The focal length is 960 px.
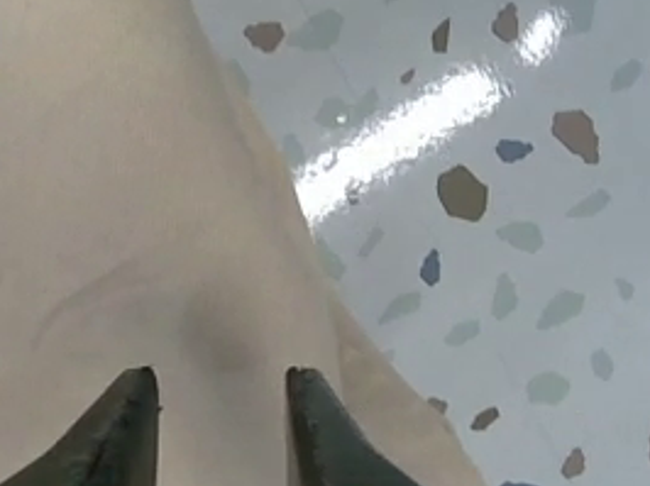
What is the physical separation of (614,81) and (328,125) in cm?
9.1

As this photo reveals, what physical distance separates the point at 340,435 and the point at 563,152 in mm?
205

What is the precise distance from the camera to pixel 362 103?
0.278 meters

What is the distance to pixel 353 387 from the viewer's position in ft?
0.971

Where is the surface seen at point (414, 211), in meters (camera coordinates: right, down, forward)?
(0.027, -0.010, 0.290)

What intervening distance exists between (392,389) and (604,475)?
3.41 inches

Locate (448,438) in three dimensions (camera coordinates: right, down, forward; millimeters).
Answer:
(39, 63, 311)

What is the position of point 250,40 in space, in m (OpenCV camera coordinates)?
(-0.021, -0.057, 0.265)

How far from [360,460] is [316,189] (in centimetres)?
18.1

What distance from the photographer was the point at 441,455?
1.019ft

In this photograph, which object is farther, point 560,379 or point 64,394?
point 560,379

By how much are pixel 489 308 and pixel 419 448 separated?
5.0 centimetres

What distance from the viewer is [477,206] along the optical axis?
0.968 ft

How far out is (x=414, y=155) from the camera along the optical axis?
28.6 centimetres

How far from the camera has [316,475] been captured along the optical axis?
0.329ft

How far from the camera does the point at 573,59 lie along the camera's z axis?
0.955ft

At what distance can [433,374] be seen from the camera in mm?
305

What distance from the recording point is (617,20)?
29.2 centimetres
